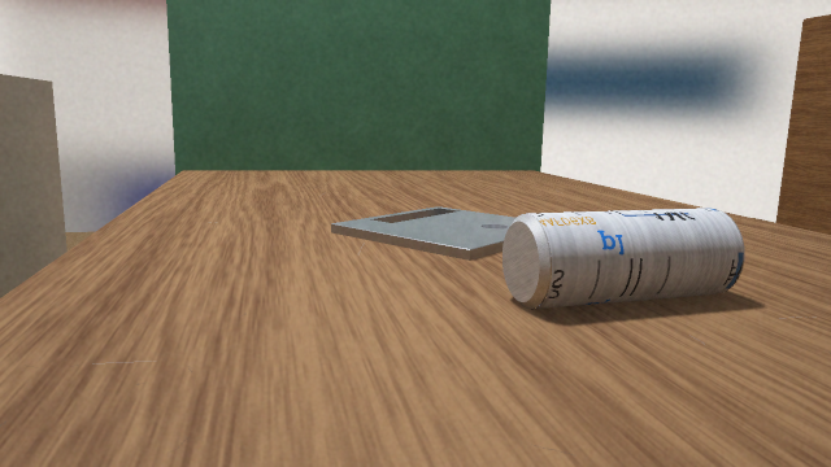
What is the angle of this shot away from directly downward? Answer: around 79°
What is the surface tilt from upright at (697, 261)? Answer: around 3°
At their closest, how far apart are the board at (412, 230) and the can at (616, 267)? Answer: around 3.4 inches
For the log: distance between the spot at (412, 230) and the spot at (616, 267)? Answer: around 8.9 inches
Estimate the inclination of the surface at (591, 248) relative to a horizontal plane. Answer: around 64°
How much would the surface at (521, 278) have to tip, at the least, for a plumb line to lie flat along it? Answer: around 0°
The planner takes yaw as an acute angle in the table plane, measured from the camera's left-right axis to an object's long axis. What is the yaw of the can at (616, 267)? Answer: around 17°
